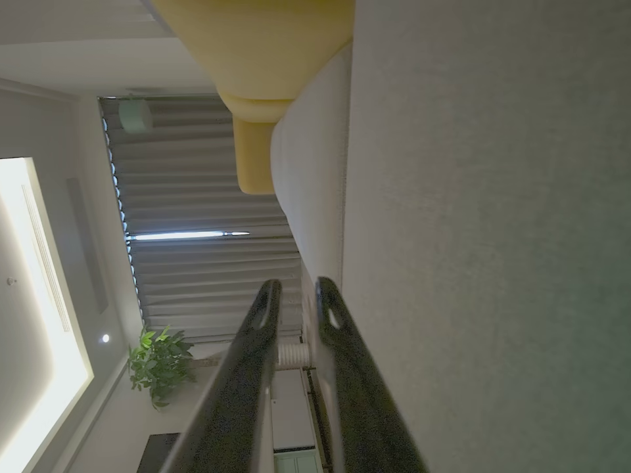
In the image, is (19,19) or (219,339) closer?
(19,19)

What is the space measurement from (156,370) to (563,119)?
3670 millimetres

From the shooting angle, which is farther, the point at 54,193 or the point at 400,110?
the point at 54,193

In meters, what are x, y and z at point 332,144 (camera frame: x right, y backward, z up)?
(0.028, -0.588, 0.161)

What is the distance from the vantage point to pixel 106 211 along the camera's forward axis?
11.217 ft

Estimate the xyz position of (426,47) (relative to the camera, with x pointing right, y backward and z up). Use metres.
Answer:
(0.064, -0.199, 0.109)

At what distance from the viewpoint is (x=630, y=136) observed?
0.307 feet

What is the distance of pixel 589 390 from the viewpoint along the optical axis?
0.338ft

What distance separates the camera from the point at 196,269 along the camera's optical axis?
380.4cm

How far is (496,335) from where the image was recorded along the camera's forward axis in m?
0.142

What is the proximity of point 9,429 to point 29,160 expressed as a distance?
2.090m

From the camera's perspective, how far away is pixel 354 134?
0.363 m

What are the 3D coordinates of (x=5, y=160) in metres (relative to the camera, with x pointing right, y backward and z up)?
(-2.294, -2.242, 0.572)

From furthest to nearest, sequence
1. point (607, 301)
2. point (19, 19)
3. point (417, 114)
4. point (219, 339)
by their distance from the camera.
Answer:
point (219, 339), point (19, 19), point (417, 114), point (607, 301)

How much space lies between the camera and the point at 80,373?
112.87 inches

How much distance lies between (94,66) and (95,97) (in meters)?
1.449

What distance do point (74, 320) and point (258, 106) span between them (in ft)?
8.956

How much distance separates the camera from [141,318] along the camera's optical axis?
3.806m

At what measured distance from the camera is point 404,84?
227mm

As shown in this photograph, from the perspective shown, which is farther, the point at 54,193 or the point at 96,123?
the point at 96,123

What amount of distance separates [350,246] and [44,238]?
3.157 m

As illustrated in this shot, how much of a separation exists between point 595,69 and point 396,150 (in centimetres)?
13.9

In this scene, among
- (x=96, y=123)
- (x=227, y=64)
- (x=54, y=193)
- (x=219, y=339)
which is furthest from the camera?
(x=219, y=339)
